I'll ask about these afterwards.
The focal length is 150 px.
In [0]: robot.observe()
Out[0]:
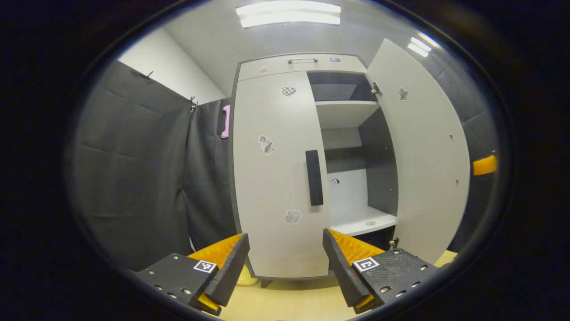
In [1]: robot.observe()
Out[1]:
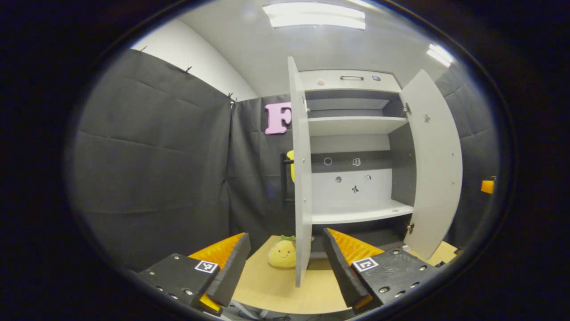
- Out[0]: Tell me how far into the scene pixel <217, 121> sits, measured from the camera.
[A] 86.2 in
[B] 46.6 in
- [B] 46.6 in
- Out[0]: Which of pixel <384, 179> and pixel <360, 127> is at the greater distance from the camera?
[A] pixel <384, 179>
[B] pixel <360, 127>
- [B] pixel <360, 127>
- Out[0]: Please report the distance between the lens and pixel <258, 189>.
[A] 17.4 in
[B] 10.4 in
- [A] 17.4 in
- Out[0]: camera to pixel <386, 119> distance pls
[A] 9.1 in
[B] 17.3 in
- [B] 17.3 in
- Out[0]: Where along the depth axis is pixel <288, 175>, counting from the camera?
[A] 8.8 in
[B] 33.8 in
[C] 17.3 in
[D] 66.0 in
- [C] 17.3 in
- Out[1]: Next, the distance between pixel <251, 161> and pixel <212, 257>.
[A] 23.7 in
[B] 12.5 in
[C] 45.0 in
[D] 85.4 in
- [B] 12.5 in
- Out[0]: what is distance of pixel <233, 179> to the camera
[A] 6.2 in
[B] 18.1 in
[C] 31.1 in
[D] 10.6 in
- [B] 18.1 in
